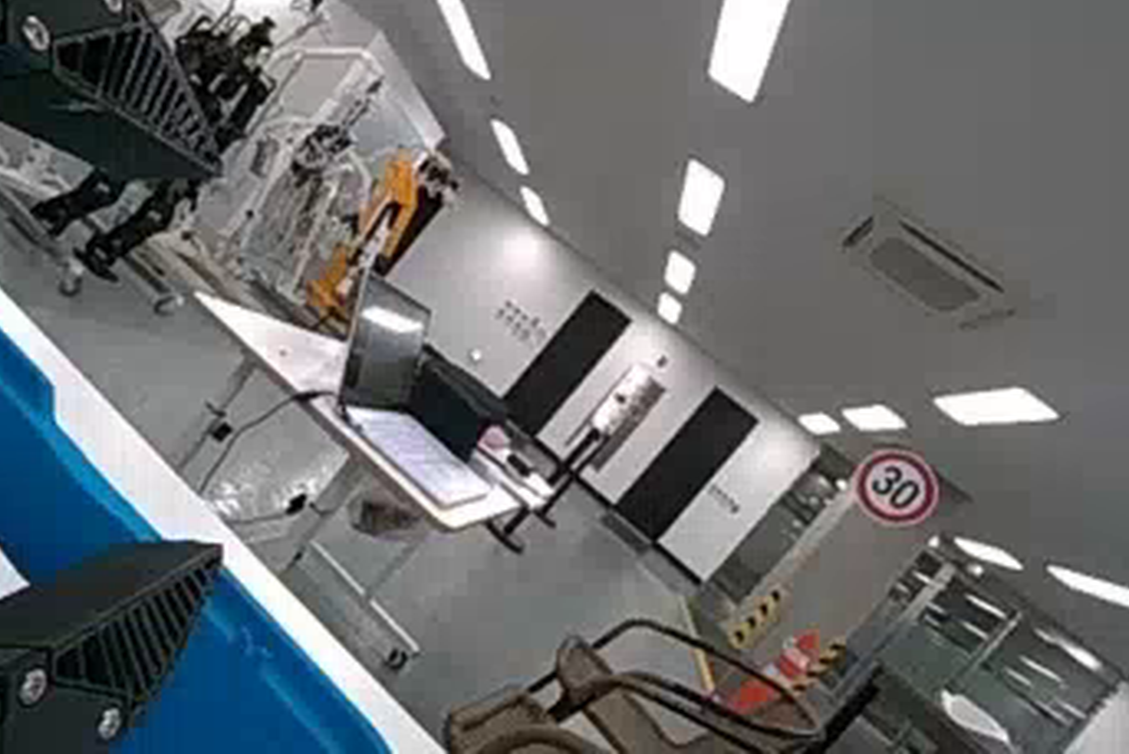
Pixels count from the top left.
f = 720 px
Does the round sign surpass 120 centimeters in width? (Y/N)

N

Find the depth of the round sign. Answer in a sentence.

It's about 429 centimeters away.

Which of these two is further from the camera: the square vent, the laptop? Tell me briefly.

the square vent

